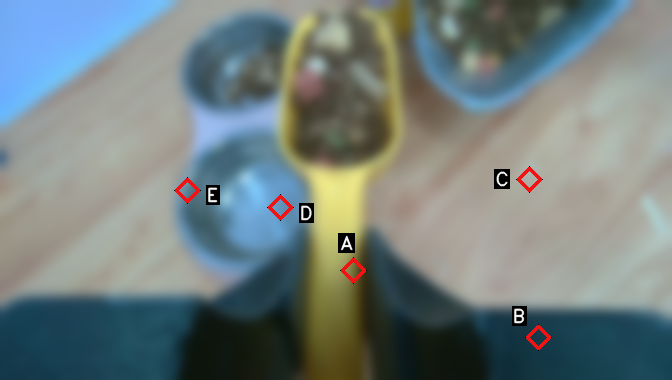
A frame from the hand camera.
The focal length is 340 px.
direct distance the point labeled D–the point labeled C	242 mm.
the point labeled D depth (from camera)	334 mm.
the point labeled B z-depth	32 mm.
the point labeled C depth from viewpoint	327 mm.
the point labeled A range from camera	123 mm.
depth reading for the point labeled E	308 mm.
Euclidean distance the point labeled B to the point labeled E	318 mm.
